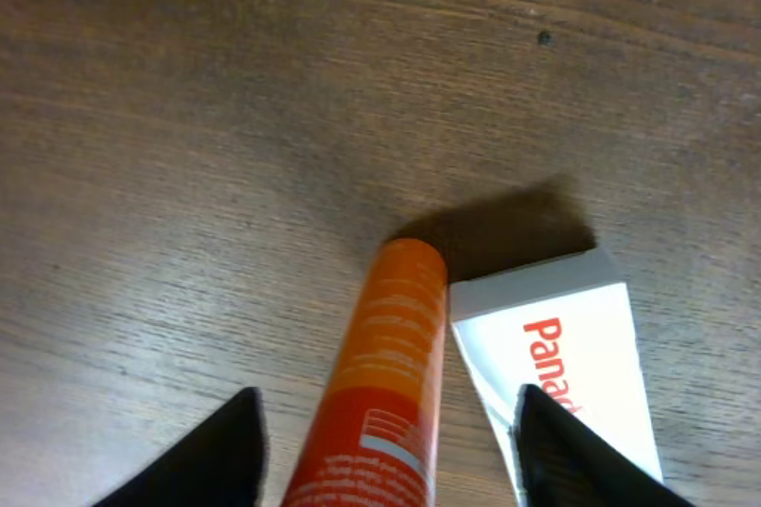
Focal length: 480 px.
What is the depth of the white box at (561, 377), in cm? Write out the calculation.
True span ≈ 4.9 cm
Endpoints: (479, 394), (639, 362)
Apparent span = sqrt((639 - 479)^2 + (394 - 362)^2) = 163 px
Distance = focal length * true span / apparent span = 480 * 4.9 / 163 = 14.4 cm
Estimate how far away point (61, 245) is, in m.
0.186
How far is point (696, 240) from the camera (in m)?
0.151
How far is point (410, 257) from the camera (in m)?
0.150
